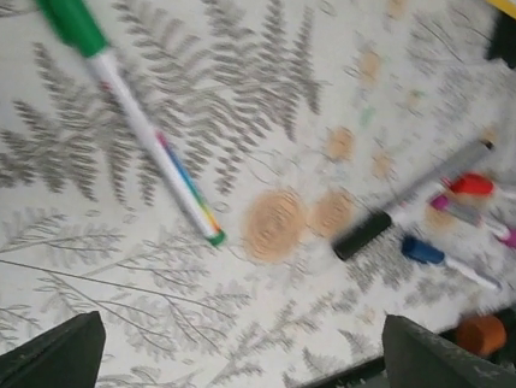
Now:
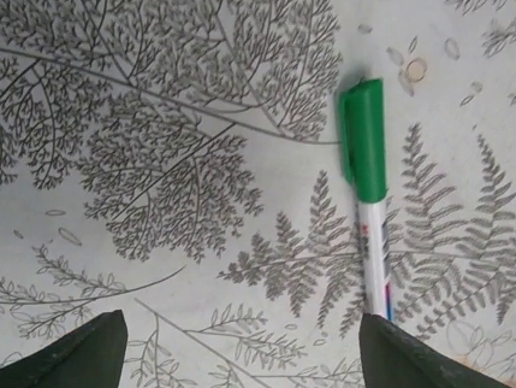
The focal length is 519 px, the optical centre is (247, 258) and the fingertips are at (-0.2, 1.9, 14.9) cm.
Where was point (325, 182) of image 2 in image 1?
[45, 53]
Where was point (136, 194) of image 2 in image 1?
out of view
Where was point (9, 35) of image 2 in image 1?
out of view
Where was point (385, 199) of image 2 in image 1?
[112, 51]
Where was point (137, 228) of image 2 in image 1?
out of view
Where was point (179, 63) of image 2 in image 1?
out of view
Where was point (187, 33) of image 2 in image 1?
out of view
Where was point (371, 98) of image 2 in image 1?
out of view
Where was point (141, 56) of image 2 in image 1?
out of view
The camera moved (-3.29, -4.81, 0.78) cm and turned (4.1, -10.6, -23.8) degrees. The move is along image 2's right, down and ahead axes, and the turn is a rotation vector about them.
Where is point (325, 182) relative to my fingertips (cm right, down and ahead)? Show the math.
In image 1: (45, 53)
Lens distortion: small
Corrected for the turn = (45, 53) rotated by (-4.1, 10.6, 23.8) degrees = (235, 60)
Disparity in y = 60 - 182 = -122 px
Pixels from centre = 60 - 258 = -198 px
Depth = (focal length * move down - pixels from centre * move ahead) / disparity = (519 * (-4.81) - (-198) * 0.78) / (-122) = (-2496.39 - (-154.44)) / (-122) = -2341.95 / (-122) = 19.2 cm
Right of the camera = (x - centre x) * depth / focal length = (325 - 247) * 19.2 / 519 = 2.9 cm
Down from the camera = (y - centre y) * depth / focal length = (182 - 258) * 19.2 / 519 = -2.8 cm
Offset = (right, down, depth) - fingertips = (2.9, -2.8, 19.2) - (-0.2, 1.9, 14.9) = (3.1, -4.7, 4.3) cm
Between the fingers? no
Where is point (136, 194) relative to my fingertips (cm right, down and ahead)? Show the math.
In image 1: out of view, so can't triangulate
Estimated depth: about 17.4 cm
Right of the camera = (x - centre x) * depth / focal length = (136 - 247) * 17.4 / 519 = -3.7 cm
Down from the camera = (y - centre y) * depth / focal length = (194 - 258) * 17.4 / 519 = -2.1 cm
Offset = (right, down, depth) - fingertips = (-3.7, -2.1, 17.4) - (-0.2, 1.9, 14.9) = (-3.5, -4.0, 2.5) cm
Between the fingers? no
